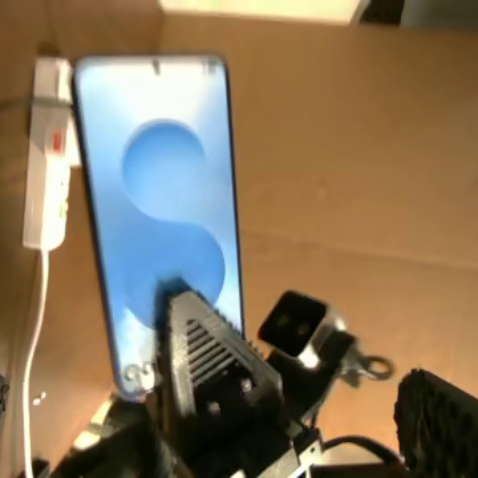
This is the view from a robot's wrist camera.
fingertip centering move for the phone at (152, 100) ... 2.1 cm left and 4.4 cm up
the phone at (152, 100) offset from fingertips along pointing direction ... 12.4 cm
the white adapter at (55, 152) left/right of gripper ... Left
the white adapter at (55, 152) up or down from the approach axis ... Down
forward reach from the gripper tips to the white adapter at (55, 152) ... 36.7 cm
